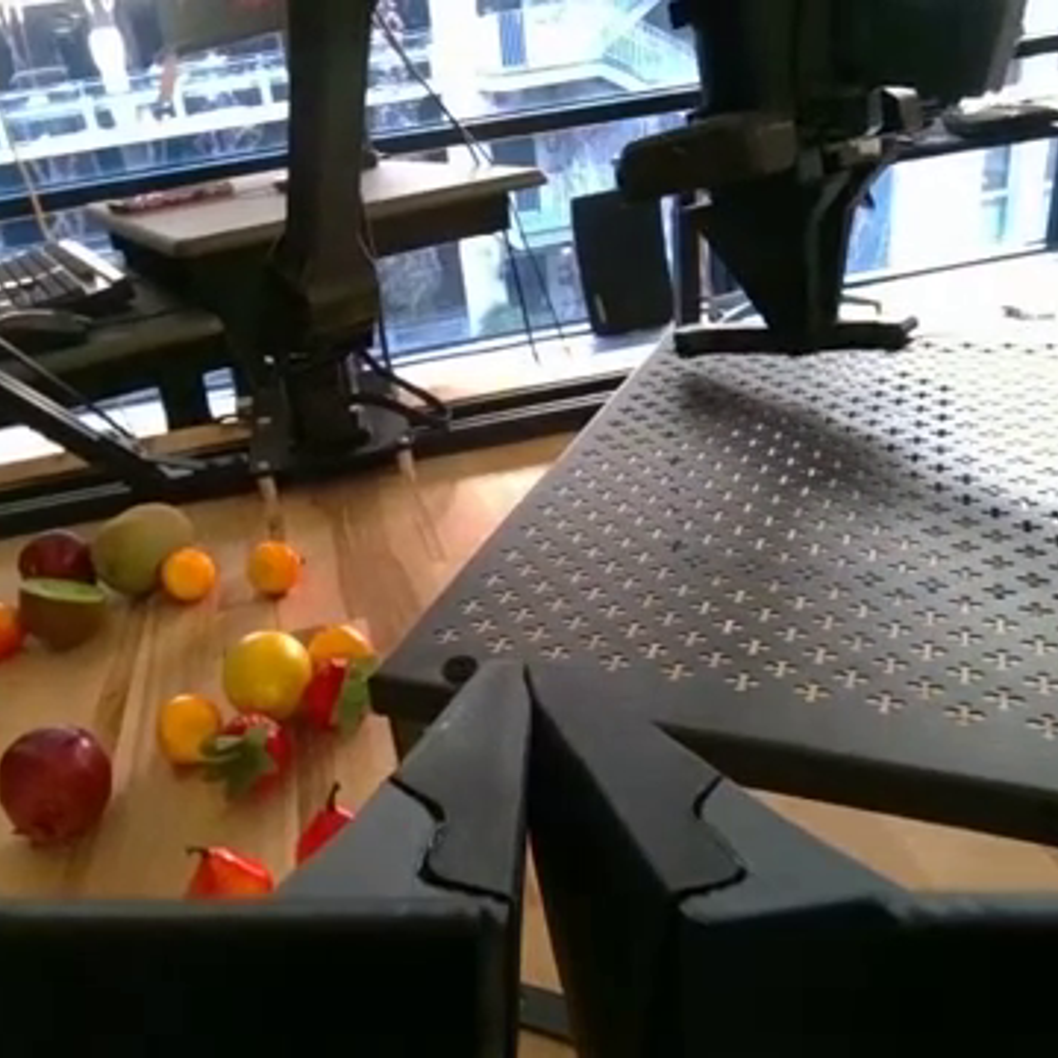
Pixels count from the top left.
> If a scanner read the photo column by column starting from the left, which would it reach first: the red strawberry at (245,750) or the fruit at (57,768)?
the fruit
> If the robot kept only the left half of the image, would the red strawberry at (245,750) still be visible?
yes
